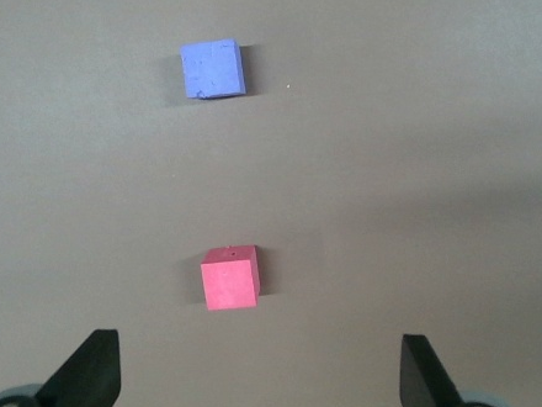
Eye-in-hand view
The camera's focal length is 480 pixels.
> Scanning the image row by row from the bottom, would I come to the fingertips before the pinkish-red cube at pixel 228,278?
yes
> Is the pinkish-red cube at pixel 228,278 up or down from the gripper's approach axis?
down
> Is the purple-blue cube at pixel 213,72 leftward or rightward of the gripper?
left
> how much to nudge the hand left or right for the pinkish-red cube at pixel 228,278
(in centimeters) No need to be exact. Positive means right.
-6
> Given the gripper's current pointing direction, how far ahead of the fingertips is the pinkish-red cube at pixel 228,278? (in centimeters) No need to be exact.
40
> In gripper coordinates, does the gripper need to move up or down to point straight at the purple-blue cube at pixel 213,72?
up
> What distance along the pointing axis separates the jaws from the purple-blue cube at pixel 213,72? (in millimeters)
380
